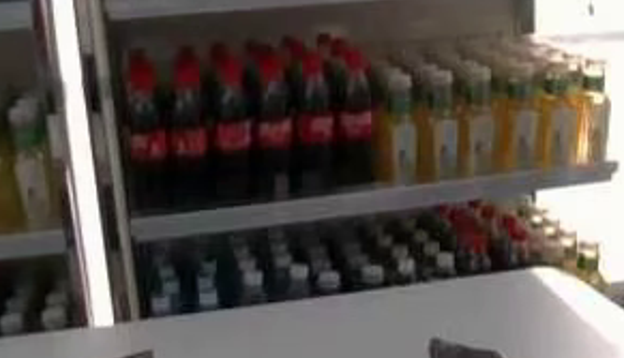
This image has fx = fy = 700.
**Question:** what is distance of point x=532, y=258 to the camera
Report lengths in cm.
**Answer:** 132.1cm

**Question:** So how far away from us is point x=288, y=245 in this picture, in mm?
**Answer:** 1392mm

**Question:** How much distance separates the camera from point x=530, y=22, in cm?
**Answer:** 160.9cm

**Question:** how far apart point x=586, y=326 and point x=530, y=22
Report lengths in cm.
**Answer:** 113.6cm

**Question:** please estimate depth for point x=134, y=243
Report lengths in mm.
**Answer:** 1129mm

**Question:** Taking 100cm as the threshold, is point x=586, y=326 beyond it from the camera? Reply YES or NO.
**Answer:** NO

